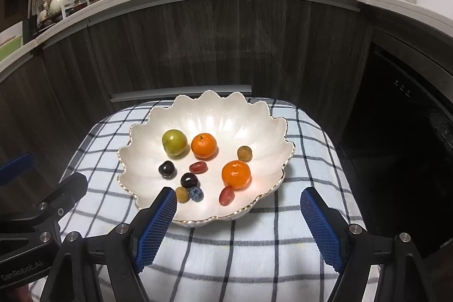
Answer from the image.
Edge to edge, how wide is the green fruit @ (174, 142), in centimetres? 4.6 cm
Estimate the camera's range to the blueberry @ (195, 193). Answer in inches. 10.9 in
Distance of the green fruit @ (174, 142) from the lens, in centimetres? 32.8 cm
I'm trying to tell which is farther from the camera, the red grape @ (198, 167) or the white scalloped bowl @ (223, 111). the white scalloped bowl
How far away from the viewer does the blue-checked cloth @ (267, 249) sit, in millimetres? 227 mm
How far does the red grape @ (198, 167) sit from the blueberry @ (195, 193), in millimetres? 52 mm
